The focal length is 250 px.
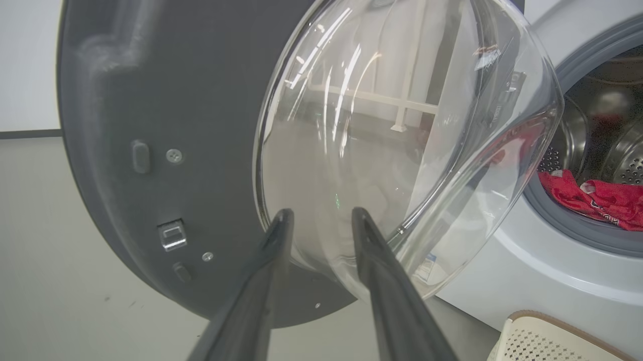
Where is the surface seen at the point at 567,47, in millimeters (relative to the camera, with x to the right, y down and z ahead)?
(336, -202, 312)

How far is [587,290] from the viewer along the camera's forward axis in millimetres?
399

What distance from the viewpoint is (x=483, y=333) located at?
0.570 metres

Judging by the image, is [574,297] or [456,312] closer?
[574,297]

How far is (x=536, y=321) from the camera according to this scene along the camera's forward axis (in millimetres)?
464

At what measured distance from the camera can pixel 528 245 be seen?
449 millimetres

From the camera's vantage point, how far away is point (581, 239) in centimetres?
39.2

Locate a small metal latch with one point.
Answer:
(172, 235)

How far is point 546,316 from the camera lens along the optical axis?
45.5 centimetres

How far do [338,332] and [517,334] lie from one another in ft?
1.232

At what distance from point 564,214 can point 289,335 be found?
22.31 inches

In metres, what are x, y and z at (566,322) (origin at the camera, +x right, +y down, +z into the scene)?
(0.466, 0.245, 0.441)

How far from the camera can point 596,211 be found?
418 mm

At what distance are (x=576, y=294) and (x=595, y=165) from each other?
0.829 ft

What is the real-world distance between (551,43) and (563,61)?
0.101ft

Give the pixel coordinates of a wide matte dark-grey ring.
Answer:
[150,125]

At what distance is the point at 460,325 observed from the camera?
1.896 ft
